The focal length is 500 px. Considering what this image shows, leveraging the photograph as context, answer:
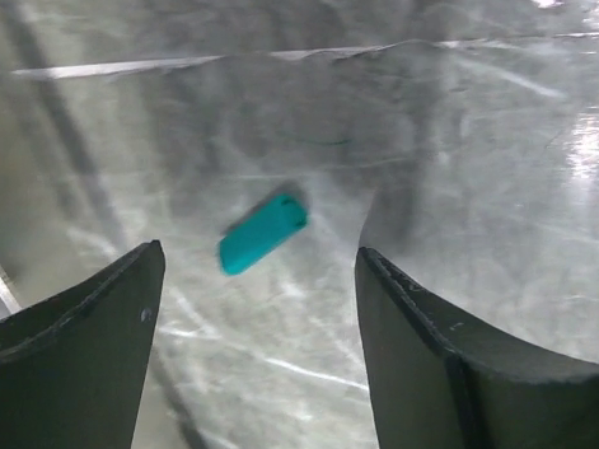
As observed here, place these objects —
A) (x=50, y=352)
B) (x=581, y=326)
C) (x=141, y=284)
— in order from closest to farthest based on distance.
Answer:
(x=50, y=352), (x=141, y=284), (x=581, y=326)

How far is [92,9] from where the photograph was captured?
0.122 metres

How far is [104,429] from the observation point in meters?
0.101

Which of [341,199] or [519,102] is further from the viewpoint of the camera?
[341,199]

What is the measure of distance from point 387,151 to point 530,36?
4.2cm

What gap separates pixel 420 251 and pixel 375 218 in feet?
0.057

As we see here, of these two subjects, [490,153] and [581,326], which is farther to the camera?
[581,326]

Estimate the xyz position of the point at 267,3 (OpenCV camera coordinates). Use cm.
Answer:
(-0.7, -5.2, 11.3)

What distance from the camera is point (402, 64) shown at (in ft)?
0.381

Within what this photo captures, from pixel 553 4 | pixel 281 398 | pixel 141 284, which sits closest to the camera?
pixel 553 4

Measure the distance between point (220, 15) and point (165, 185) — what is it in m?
0.057

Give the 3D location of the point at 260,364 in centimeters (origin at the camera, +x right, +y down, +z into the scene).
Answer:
(-1.6, 5.6, 20.1)

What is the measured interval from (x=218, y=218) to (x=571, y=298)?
108mm

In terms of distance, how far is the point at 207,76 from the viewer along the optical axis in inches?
5.04

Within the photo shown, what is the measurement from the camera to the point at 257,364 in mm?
201

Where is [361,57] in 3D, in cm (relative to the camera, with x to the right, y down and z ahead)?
(1.5, -4.0, 11.7)

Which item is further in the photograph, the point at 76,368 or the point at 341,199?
the point at 341,199

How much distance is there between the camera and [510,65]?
0.111 metres

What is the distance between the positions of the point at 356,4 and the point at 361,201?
0.054 meters

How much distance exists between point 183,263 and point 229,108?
0.065 metres

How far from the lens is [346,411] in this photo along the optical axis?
8.20 inches

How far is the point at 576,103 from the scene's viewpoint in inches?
4.48

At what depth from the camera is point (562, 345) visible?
0.161 m
